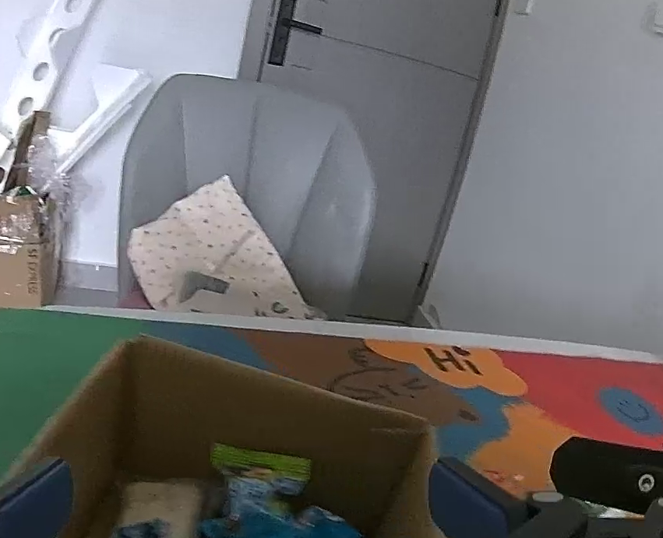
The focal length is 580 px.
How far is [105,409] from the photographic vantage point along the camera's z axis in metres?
0.253

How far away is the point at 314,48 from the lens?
1.840m

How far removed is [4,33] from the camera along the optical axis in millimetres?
1536

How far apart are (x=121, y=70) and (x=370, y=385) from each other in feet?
4.879

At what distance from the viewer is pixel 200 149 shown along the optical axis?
41.21 inches

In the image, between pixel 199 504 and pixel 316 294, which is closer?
pixel 199 504

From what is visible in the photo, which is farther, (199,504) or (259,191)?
(259,191)

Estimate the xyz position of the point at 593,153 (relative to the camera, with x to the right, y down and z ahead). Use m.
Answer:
(0.727, -0.327, 1.465)

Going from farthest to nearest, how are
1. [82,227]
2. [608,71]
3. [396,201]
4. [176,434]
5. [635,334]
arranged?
[396,201] → [82,227] → [608,71] → [635,334] → [176,434]

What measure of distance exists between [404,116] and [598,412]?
1.621 m

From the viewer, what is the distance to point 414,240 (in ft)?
7.318

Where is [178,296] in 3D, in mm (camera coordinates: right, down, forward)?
(-251, 44, 933)

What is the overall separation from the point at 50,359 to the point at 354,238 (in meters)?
0.744

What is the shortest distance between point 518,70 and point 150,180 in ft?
4.595

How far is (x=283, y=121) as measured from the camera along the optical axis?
1104mm

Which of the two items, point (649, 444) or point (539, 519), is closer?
point (539, 519)

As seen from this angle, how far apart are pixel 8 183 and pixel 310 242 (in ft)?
3.307

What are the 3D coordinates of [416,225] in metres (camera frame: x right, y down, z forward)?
(0.326, -0.169, 2.202)

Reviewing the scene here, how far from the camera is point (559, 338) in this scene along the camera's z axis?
1518mm

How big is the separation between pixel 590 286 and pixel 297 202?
2.726 feet

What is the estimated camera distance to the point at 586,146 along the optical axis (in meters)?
1.496

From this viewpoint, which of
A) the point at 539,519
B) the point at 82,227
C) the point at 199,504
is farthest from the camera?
the point at 82,227

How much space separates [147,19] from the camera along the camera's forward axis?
5.443 ft
